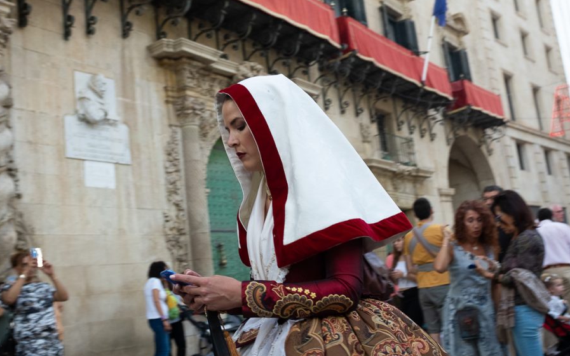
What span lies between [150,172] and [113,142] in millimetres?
734

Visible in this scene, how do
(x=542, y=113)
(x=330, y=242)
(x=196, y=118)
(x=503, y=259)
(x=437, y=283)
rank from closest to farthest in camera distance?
1. (x=330, y=242)
2. (x=503, y=259)
3. (x=437, y=283)
4. (x=196, y=118)
5. (x=542, y=113)

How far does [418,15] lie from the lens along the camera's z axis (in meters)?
18.0

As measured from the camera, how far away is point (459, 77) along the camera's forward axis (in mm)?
18599

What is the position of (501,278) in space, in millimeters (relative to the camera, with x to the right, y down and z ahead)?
(1642, 763, 4384)

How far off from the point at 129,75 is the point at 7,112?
216 centimetres

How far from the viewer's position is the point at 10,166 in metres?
6.48

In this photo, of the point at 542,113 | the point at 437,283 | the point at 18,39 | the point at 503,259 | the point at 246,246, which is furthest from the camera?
the point at 542,113

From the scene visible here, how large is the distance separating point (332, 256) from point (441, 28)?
61.3 feet

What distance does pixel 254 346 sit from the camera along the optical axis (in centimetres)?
176

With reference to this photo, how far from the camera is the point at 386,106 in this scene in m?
15.4

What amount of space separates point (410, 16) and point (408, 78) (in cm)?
356

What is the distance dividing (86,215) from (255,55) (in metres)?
5.03

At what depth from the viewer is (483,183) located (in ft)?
66.0

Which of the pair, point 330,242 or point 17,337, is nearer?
point 330,242

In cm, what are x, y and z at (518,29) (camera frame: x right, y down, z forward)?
(1013, -646, 2499)

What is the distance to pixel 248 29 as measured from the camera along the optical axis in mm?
9943

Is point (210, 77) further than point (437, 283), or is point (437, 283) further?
point (210, 77)

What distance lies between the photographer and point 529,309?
14.0 feet

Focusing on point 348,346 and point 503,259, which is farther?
point 503,259

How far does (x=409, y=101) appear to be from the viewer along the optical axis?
16189 millimetres

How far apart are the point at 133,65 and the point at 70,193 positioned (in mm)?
2301

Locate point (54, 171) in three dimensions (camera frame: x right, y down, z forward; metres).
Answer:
(-2.79, -0.08, 7.04)
